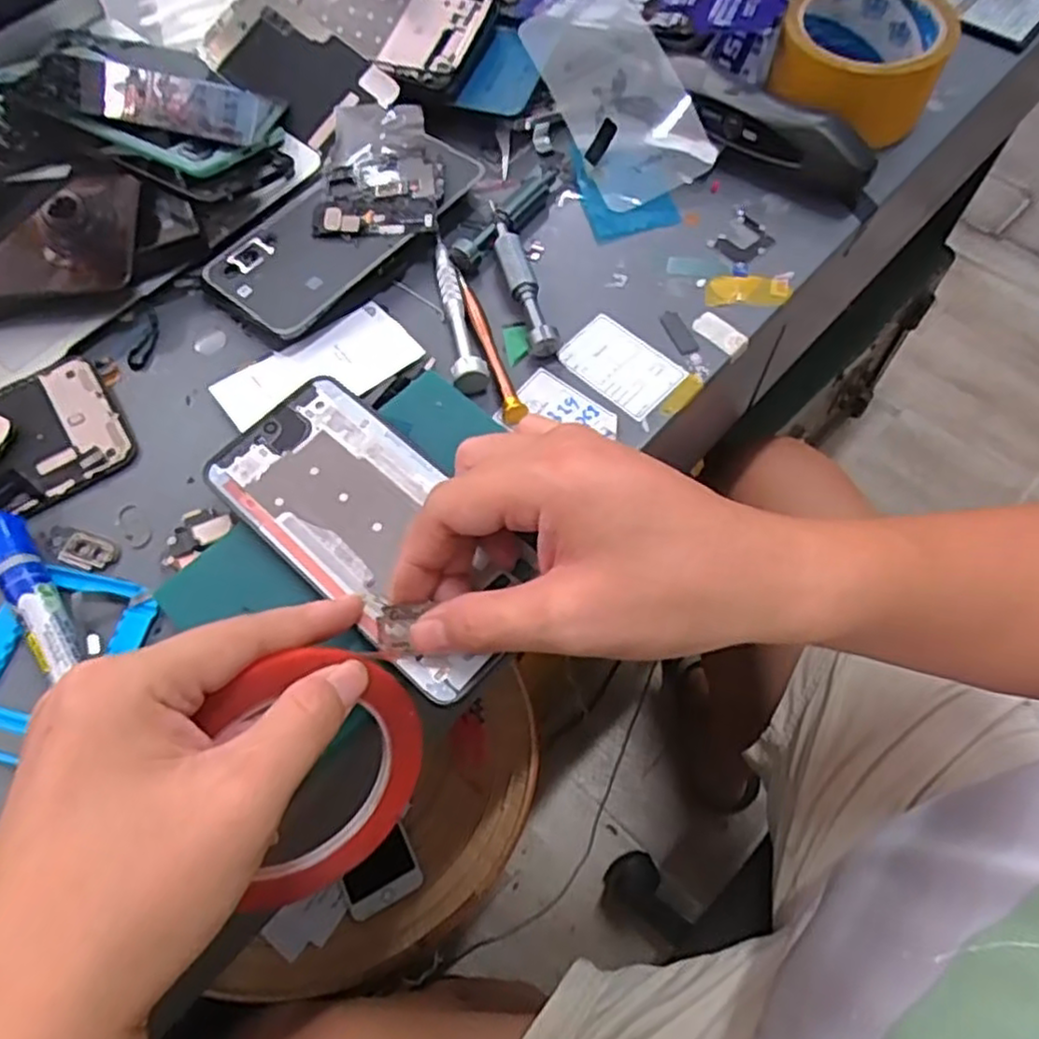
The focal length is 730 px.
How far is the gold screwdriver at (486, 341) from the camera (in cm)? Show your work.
Edges: (457, 273), (522, 418)
True size parallel to the image plane ≈ 8.4 cm
Size in pixels = √((522 − 457)² + (418 − 273)²) = 159 px
Distance from the camera = focal length × true size ÷ size in pixels = 730 × 8.4 ÷ 159 = 38.6 cm
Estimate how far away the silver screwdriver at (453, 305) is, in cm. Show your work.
Edges: (439, 231), (467, 396)
True size parallel to the image plane ≈ 8.9 cm
Size in pixels = √((467 − 439)² + (396 − 231)²) = 167 px
Distance from the camera = focal length × true size ÷ size in pixels = 730 × 8.9 ÷ 167 = 38.9 cm
